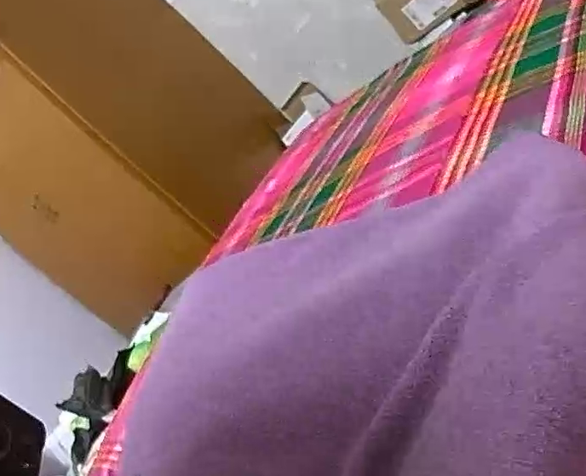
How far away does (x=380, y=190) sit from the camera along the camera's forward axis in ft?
1.153

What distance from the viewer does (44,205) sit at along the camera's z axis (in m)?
1.539

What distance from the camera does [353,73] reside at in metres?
1.538

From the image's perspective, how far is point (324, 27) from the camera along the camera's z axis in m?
1.474

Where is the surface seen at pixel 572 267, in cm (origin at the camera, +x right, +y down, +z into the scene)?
(6.5, 0.5, 11.2)

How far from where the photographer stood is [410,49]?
1.409 m

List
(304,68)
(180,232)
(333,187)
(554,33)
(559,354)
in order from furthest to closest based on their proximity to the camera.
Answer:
(304,68)
(180,232)
(333,187)
(554,33)
(559,354)

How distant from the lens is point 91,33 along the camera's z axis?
1.363m

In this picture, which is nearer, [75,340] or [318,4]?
[318,4]

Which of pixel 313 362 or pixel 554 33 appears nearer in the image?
pixel 313 362

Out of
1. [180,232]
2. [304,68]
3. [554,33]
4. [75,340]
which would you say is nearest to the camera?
[554,33]

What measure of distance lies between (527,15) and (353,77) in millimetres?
1154

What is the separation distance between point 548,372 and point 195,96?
154.1 cm

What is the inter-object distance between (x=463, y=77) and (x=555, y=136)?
19.1cm

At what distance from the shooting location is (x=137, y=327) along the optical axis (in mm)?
1875

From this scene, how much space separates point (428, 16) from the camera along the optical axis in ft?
3.914

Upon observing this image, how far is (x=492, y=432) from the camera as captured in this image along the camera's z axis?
0.093 meters

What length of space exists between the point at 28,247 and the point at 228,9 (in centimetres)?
103.0

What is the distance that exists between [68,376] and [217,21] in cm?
129.6

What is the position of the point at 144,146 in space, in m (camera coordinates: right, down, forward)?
(-0.398, -0.252, 1.350)

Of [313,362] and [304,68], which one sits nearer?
[313,362]

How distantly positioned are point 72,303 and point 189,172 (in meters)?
0.851

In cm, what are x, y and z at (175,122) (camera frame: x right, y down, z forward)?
(-33.9, -33.2, 144.6)
